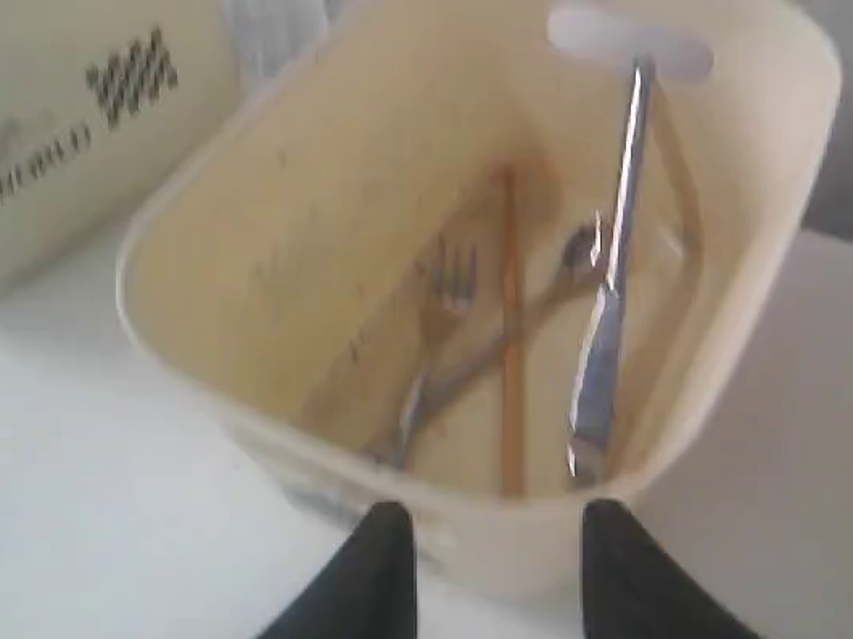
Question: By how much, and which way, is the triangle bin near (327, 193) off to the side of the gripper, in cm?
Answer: Close to 6 cm to the left.

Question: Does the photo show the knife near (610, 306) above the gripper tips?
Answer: Yes.

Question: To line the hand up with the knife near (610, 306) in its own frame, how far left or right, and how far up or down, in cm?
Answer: It's 7 cm to the right and 5 cm down in the gripper's frame.

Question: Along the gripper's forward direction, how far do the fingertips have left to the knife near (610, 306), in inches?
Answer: About 11 in along the axis.

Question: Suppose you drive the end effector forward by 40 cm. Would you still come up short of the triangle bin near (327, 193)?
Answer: No.

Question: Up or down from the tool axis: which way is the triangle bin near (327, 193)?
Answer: The gripper should go up.

